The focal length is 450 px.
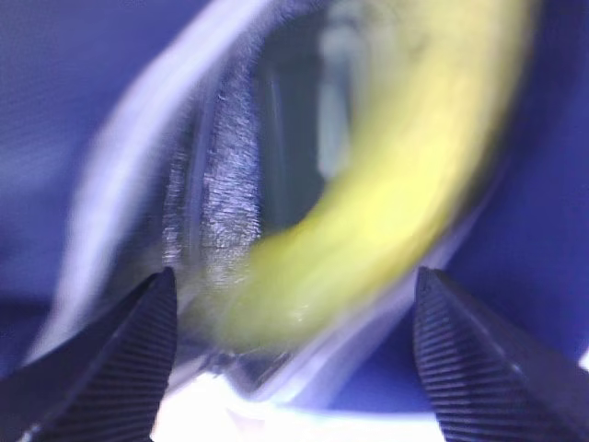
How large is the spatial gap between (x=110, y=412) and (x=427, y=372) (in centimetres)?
7.1

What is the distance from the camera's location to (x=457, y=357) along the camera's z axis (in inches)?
3.65

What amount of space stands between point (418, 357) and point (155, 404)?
65 millimetres

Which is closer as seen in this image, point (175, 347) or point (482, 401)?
point (482, 401)

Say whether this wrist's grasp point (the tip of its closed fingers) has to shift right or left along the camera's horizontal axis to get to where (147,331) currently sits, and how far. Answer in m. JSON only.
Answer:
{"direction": "left", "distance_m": 0.031}

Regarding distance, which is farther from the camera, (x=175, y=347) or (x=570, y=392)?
(x=175, y=347)

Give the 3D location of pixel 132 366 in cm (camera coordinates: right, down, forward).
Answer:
(-3.3, 3.3, 9.2)

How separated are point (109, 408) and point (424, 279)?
73mm

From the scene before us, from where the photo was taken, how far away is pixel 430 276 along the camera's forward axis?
110 mm

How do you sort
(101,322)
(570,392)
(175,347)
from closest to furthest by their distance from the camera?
(570,392), (101,322), (175,347)

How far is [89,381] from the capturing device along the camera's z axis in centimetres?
7.3

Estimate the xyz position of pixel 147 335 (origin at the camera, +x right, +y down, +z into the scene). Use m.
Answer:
(-0.033, 0.029, 0.099)

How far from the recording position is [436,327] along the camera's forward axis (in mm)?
103

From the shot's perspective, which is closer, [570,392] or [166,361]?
[570,392]

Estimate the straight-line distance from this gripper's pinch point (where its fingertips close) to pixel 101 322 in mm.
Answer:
49

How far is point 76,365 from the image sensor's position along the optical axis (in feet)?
0.248

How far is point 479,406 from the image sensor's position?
0.273ft

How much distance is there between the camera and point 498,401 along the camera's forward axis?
0.248 ft

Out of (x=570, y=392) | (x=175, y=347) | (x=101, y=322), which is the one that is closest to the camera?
(x=570, y=392)

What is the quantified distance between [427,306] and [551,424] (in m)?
0.048

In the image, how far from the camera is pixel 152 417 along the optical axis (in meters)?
0.104

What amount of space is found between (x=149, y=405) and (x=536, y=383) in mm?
78

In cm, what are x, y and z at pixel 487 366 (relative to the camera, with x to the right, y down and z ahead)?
(3.3, 2.9, 8.0)

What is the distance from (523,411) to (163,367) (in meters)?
0.079

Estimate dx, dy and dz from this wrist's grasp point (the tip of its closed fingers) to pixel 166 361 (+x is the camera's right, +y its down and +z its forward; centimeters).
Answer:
(-3.1, 1.3, -0.9)

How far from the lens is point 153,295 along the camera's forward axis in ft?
0.335
